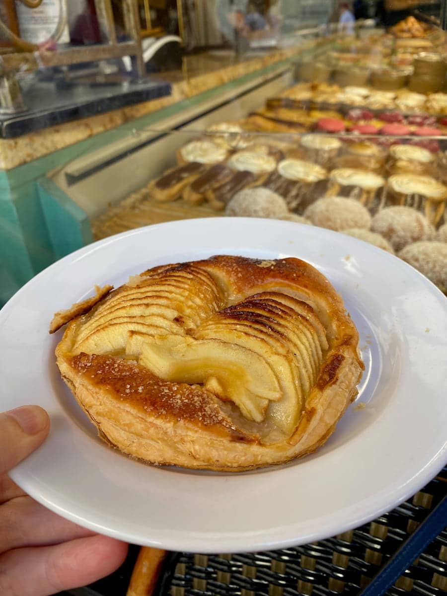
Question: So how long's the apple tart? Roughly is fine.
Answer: 119 mm

